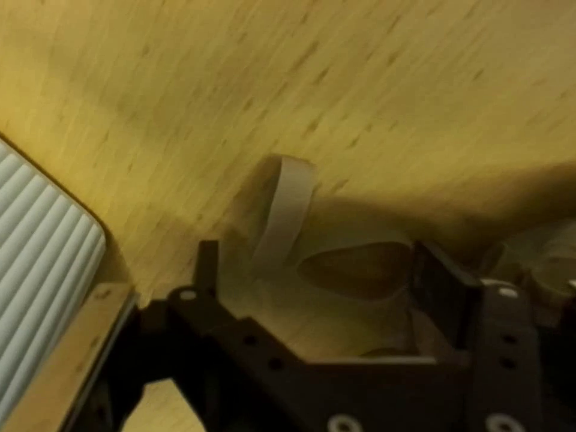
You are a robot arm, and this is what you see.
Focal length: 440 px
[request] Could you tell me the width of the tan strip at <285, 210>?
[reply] 1.4 cm
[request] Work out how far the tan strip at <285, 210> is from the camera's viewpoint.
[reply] 17.7 cm
